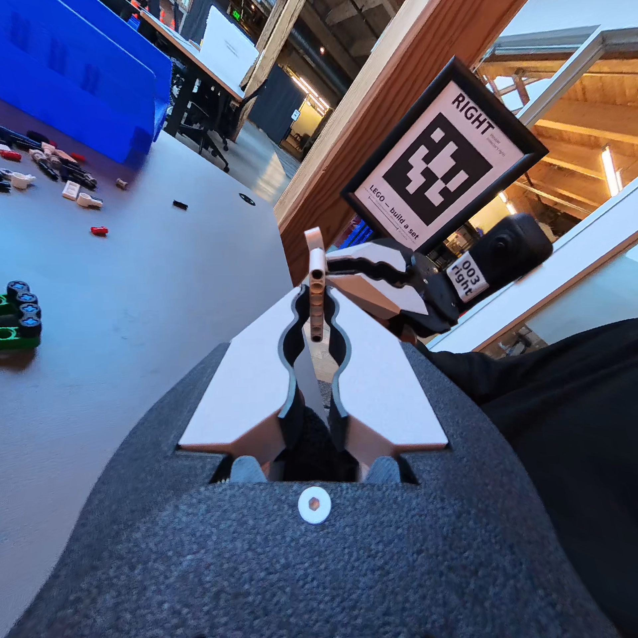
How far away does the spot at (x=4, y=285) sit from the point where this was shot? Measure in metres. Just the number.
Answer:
0.144
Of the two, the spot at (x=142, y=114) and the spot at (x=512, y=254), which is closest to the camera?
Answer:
spot at (x=512, y=254)
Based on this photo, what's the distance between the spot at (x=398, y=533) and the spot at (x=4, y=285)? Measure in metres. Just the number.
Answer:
0.215
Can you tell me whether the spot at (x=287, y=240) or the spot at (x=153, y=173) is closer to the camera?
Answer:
spot at (x=153, y=173)
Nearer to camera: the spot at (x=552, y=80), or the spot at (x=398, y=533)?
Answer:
spot at (x=398, y=533)
